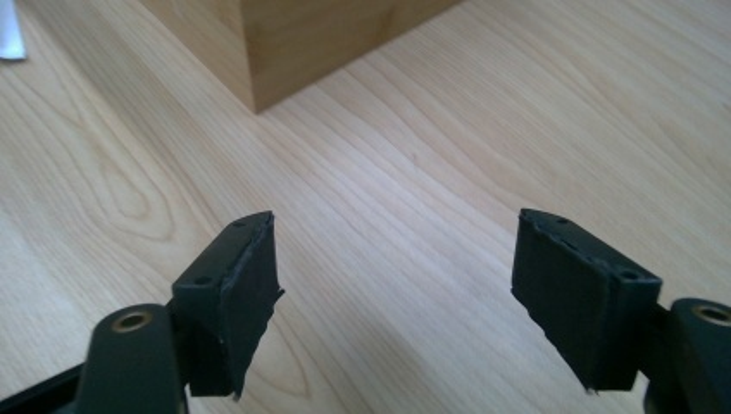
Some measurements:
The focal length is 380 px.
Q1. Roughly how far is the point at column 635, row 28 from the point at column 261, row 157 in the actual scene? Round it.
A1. 27 centimeters

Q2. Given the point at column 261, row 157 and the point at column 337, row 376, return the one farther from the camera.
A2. the point at column 261, row 157

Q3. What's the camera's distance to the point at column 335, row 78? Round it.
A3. 19 centimeters

